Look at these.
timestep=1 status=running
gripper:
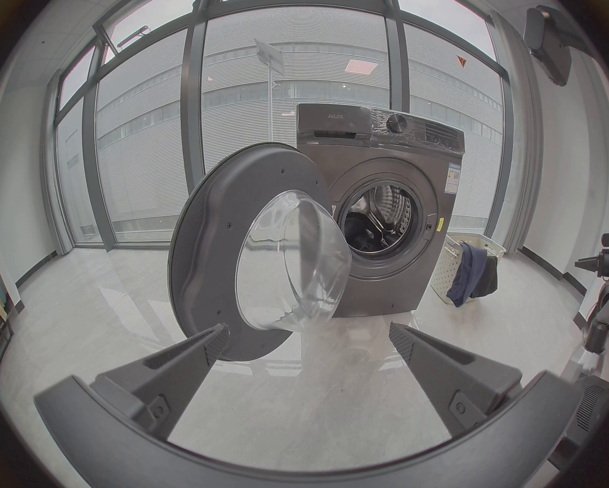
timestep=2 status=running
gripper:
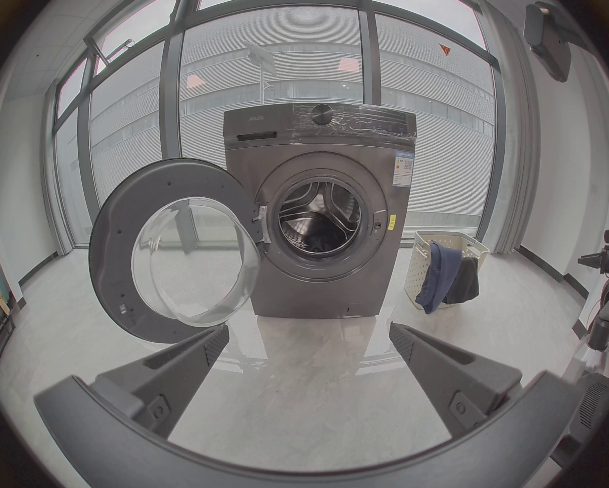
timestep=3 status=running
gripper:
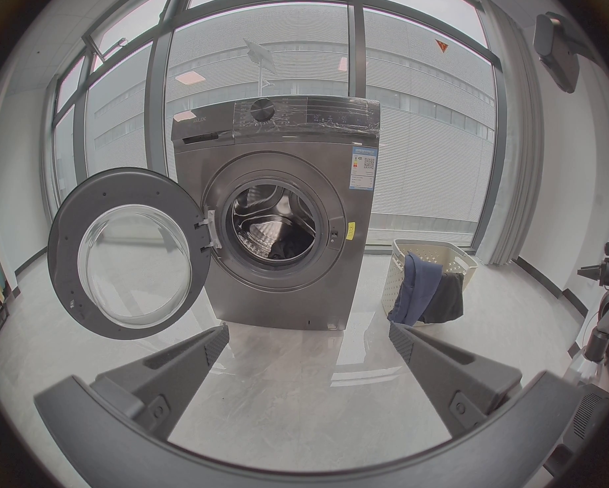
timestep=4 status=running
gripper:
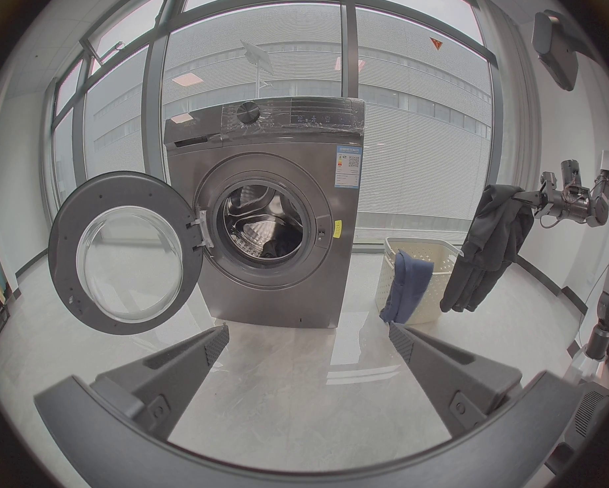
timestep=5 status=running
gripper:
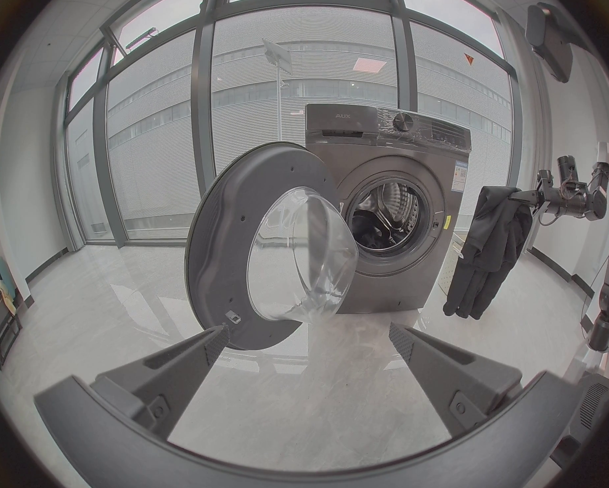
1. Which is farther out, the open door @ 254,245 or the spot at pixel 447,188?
Depth comparison of the open door @ 254,245 and the spot at pixel 447,188: the farther is the spot at pixel 447,188.
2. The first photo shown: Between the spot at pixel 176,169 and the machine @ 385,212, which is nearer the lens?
The nearer to the camera, of the machine @ 385,212 and the spot at pixel 176,169, is the machine @ 385,212.
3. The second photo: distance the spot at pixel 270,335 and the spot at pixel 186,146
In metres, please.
The distance of the spot at pixel 270,335 from the spot at pixel 186,146 is about 1.460 m.
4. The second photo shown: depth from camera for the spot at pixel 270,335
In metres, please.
The estimated depth of the spot at pixel 270,335 from the camera is 0.682 m.
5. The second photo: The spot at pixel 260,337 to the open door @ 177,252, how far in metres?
The vector from the spot at pixel 260,337 to the open door @ 177,252 has a length of 0.530 m.
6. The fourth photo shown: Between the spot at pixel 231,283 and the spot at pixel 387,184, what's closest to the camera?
Checking the spot at pixel 231,283 against the spot at pixel 387,184, the one with less depth is the spot at pixel 231,283.
